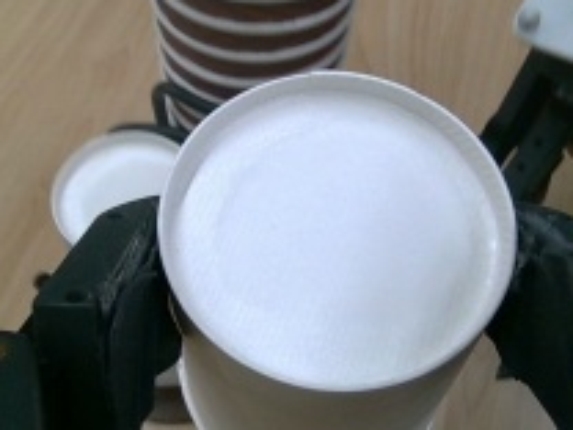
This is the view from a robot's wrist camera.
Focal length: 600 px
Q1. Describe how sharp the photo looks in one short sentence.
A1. The photo is a little soft and low in detail.

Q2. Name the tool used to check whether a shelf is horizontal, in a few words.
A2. A spirit level

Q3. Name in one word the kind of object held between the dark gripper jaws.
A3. Cup

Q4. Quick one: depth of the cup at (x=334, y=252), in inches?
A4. Approximately 3.6in.

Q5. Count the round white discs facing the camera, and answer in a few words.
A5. Two discs

